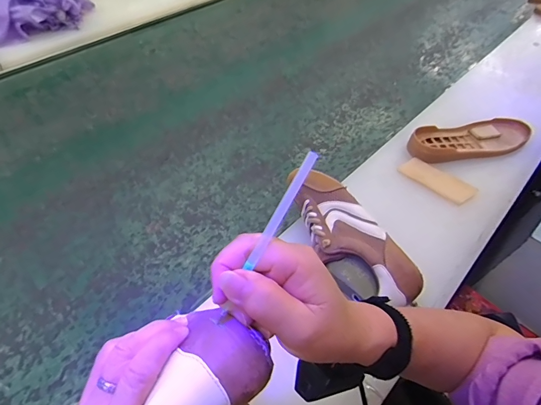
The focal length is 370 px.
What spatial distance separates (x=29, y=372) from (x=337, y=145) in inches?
26.50

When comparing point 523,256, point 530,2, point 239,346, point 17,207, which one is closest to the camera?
point 239,346

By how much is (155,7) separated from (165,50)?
0.29 metres

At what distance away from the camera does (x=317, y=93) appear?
949 mm

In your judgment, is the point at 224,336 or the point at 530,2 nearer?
the point at 224,336

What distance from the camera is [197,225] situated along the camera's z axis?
2.151ft

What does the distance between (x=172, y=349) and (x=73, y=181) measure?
59.0 centimetres

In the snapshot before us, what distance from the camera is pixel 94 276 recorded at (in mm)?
576

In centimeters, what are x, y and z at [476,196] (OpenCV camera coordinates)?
(35.8, -1.0, 64.5)

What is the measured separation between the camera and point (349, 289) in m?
0.48

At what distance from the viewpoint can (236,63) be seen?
1.03 meters

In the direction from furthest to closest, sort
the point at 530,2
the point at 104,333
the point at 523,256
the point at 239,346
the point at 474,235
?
the point at 530,2
the point at 523,256
the point at 474,235
the point at 104,333
the point at 239,346

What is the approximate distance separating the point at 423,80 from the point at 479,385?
0.89 meters

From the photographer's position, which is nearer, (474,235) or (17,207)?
(474,235)

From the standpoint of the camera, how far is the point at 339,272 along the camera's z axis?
49.0 cm

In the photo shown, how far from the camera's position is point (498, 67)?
3.287 feet

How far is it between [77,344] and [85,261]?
132 mm

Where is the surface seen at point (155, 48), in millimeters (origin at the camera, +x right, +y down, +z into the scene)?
(-350, -469, 1125)

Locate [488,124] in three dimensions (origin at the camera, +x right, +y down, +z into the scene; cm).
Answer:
(45.3, -16.3, 77.0)

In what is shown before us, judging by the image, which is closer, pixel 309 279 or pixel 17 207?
pixel 309 279

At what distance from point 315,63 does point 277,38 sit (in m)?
0.18

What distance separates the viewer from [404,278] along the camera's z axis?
46.9 cm

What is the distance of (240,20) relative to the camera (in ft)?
4.06
